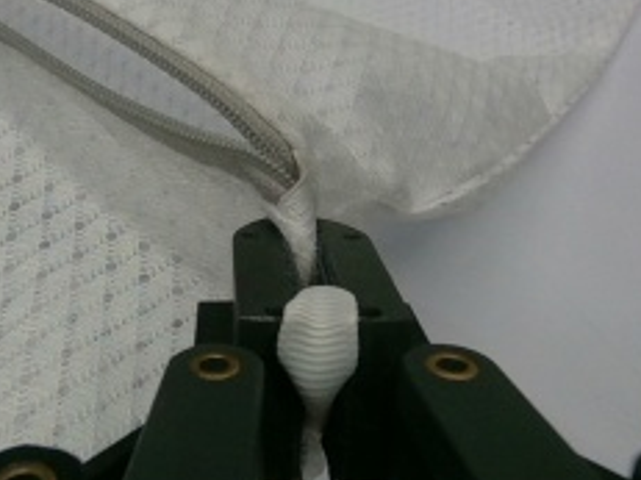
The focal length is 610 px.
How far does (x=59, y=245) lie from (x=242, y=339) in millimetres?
71

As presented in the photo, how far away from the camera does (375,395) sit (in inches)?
3.08

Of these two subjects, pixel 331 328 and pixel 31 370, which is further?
pixel 31 370

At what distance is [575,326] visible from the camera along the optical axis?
7.26 inches

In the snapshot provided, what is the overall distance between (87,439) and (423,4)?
0.223 meters

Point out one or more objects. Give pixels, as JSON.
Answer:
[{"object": "zipper", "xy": [73, 26]}]

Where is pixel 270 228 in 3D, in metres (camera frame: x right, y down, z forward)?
(-0.010, -0.002, 0.112)

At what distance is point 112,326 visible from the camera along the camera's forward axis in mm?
122

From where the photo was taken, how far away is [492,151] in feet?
0.680

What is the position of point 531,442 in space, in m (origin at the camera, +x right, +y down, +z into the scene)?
(0.020, 0.019, 0.060)

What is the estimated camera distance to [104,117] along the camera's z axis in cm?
15.8

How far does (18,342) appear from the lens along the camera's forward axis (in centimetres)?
11.6

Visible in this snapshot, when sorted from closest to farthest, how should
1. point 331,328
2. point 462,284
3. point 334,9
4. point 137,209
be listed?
point 331,328 < point 137,209 < point 462,284 < point 334,9

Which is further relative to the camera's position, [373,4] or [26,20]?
[373,4]

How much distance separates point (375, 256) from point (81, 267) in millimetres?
68

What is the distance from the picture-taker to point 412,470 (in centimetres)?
6.9

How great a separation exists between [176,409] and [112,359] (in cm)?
6.2

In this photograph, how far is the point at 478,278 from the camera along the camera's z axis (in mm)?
184
